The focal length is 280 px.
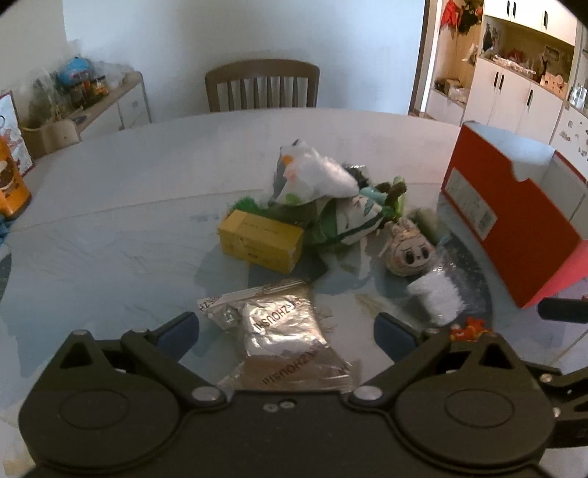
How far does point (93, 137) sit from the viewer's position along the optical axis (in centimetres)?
56.8

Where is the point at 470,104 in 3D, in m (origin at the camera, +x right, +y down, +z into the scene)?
(1.694, -1.358, 1.871)

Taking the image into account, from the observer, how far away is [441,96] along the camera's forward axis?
2.25m

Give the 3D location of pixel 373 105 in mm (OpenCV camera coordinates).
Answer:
(422, -725, 1188)

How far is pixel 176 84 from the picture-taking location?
966mm

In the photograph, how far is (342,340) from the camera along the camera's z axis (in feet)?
0.66

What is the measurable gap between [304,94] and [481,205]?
0.97 metres

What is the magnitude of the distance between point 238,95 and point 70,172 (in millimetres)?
798

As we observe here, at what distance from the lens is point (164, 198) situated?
32.1 cm

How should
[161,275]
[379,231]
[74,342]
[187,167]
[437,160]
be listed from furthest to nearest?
[437,160] > [187,167] > [379,231] > [161,275] > [74,342]

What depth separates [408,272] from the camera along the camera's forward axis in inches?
9.08

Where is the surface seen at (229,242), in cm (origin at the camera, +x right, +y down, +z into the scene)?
(-5.4, -0.7, 24.4)

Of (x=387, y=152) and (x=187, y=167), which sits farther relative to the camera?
(x=387, y=152)

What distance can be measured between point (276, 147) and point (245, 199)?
143mm

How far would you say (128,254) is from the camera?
0.844 ft

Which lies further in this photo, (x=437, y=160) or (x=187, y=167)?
(x=437, y=160)

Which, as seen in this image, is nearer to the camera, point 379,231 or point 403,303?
point 403,303

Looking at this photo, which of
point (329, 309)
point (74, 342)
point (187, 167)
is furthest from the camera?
point (187, 167)

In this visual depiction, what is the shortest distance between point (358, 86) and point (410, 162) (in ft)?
3.18

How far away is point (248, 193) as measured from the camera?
325 mm

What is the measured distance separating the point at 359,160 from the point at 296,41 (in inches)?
36.54

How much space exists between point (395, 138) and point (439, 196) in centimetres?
17.6

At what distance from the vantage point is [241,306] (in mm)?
187
